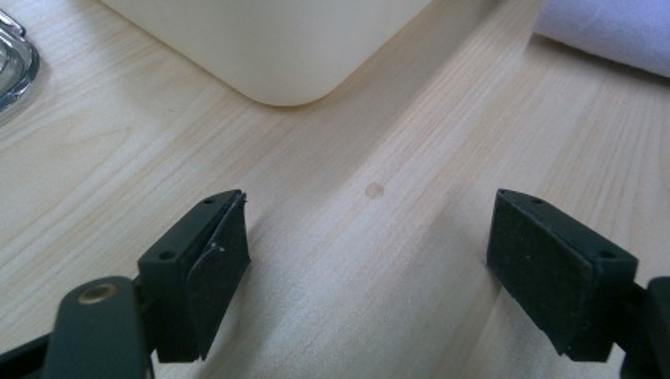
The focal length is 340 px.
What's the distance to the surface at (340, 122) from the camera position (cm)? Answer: I'd estimate 13.0 centimeters.
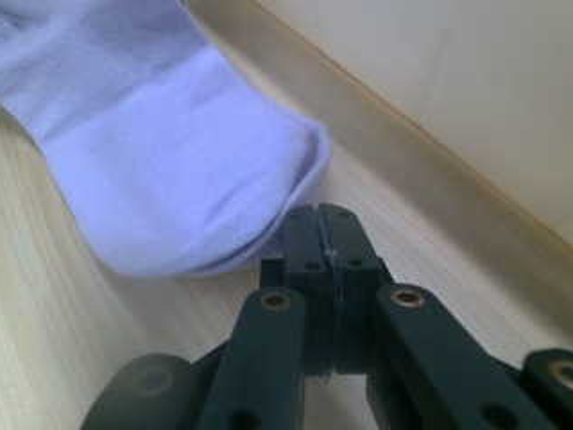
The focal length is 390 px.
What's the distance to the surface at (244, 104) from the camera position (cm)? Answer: I'd estimate 14.4 centimeters.
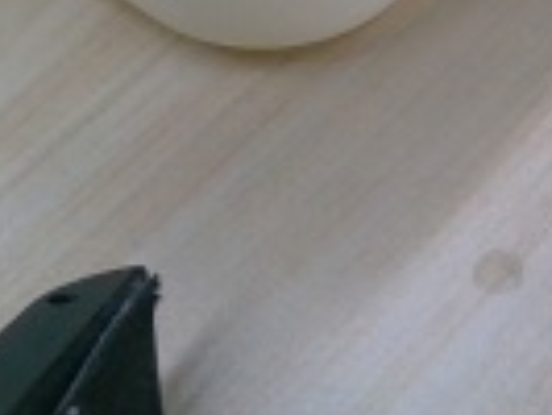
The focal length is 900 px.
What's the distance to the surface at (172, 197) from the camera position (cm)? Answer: I'd estimate 12.4 centimeters.
